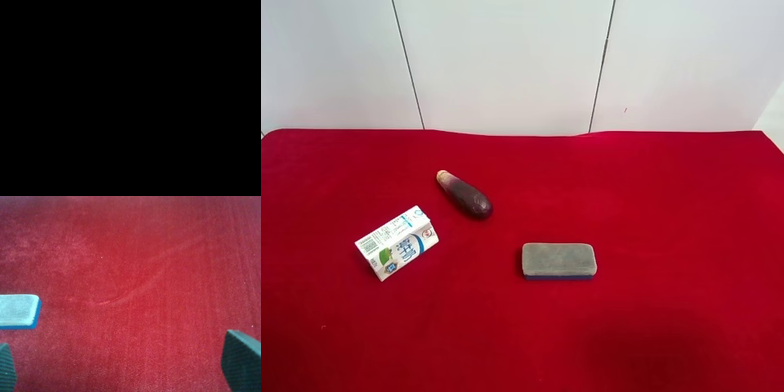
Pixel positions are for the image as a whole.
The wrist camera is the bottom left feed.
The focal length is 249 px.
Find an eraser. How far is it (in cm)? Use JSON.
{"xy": [18, 311], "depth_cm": 40.3}
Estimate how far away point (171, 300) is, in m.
0.420
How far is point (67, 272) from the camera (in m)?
0.467
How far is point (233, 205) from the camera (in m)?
0.539
